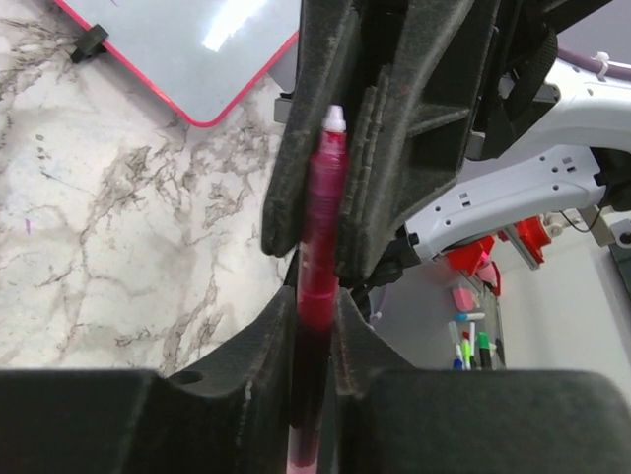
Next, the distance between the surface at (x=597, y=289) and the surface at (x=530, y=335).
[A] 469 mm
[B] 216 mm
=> [A]
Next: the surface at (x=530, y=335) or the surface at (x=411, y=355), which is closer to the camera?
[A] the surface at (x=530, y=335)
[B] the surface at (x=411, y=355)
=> [B]
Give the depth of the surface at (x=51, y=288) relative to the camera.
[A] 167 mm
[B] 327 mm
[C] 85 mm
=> [B]
